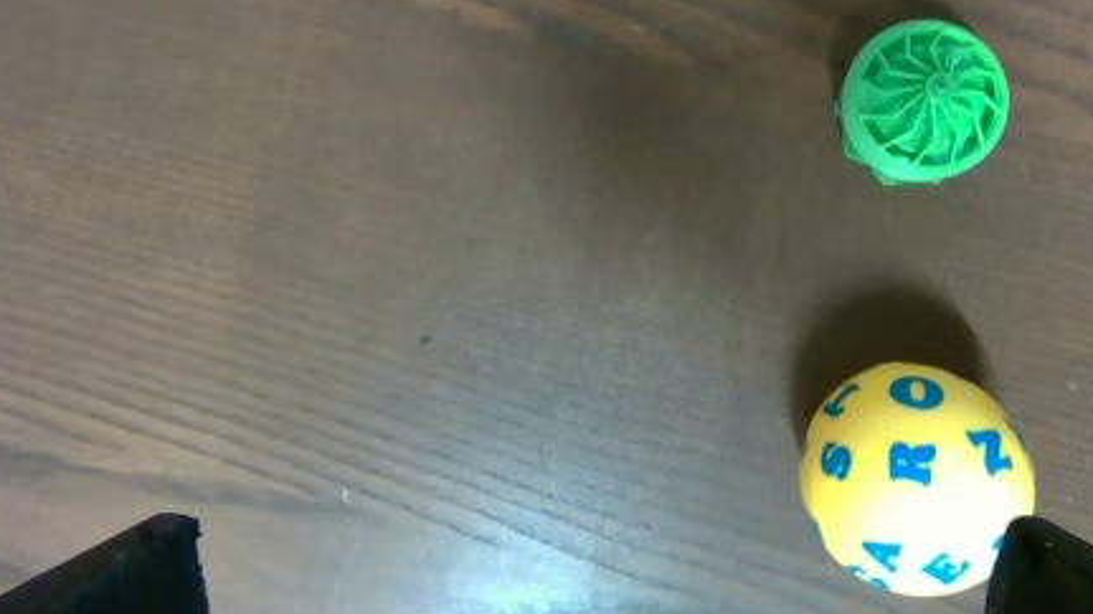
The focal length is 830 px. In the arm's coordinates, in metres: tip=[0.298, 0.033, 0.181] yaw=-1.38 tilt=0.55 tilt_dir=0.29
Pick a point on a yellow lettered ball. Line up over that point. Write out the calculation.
Yellow lettered ball: pixel (919, 473)
Where the gripper would land: (614, 419)
Gap right in the picture ≈ 0.083 m
Gap up in the picture ≈ -0.008 m
Picture right, in the arm's axes = (cos(yaw), sin(yaw)) = (cos(-1.38), sin(-1.38)) = (0.190, -0.982)
Picture up, in the arm's axes = (-sin(yaw), cos(yaw)) = (0.982, 0.190)
Move = gap right · picture right + gap up · picture up = 0.083 · (0.190, -0.982) + (-0.008) · (0.982, 0.190) = (0.008, -0.083) m
New position = tip + move = (0.298, 0.033) + (0.008, -0.083) = (0.306, -0.050) m
Distance to move = √(0.008² + (-0.083)²) = 0.083 m
Lined up already (within 0.02 m)? 0.083 ≥ 0.02, so no
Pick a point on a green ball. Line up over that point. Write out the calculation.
Green ball: pixel (924, 102)
Where the gripper would land: (614, 419)
Gap right in the picture ≈ 0.097 m
Gap up in the picture ≈ 0.102 m
Picture right, in the arm's axes = (cos(yaw), sin(yaw)) = (cos(-1.38), sin(-1.38)) = (0.190, -0.982)
Picture up, in the arm's axes = (-sin(yaw), cos(yaw)) = (0.982, 0.190)
Move = gap right · picture right + gap up · picture up = 0.097 · (0.190, -0.982) + 0.102 · (0.982, 0.190) = (0.119, -0.076) m
New position = tip + move = (0.298, 0.033) + (0.119, -0.076) = (0.417, -0.043) m
Distance to move = √(0.119² + (-0.076)²) = 0.141 m
Lined up already (within 0.02 m)? 0.141 ≥ 0.02, so no
